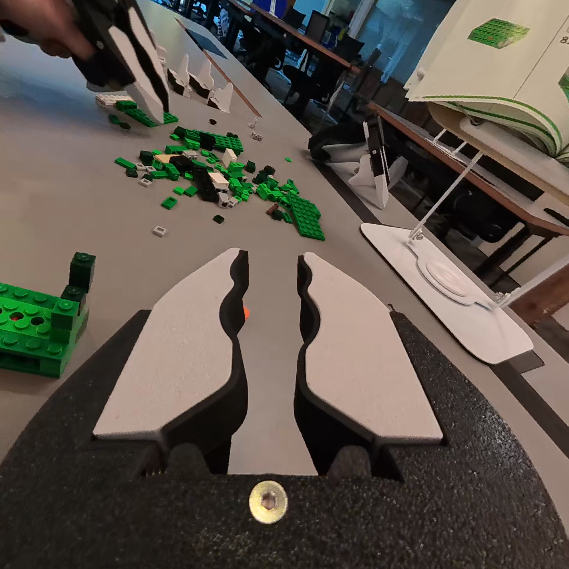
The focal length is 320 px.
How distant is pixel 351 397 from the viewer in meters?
0.07

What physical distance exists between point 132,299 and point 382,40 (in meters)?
6.13

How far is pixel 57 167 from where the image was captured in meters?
0.24

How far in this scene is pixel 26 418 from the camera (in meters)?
0.13

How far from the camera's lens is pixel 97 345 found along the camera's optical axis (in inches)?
6.33

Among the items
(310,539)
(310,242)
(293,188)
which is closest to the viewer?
(310,539)

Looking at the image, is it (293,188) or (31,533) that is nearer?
(31,533)

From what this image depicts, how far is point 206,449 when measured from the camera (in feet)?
0.24

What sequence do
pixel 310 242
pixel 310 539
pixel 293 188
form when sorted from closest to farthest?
1. pixel 310 539
2. pixel 310 242
3. pixel 293 188

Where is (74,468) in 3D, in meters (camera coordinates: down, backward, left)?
(0.032, -0.056, 0.037)

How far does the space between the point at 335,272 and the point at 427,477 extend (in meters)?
0.07

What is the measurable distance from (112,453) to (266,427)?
12.6 cm

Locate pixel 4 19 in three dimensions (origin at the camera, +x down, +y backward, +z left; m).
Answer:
(-0.222, -0.256, 0.234)

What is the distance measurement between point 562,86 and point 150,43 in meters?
0.38

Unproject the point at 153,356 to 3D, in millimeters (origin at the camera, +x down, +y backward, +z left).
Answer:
(17, -78, 32)

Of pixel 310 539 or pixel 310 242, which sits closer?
pixel 310 539

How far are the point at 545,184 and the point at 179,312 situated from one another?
1.287 feet

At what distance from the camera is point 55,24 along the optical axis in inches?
10.05

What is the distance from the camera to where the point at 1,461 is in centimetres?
11.5

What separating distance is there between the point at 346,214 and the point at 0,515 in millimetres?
446

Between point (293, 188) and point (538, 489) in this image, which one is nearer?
point (538, 489)

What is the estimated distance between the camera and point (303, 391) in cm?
7.2

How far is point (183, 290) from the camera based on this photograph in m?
0.10
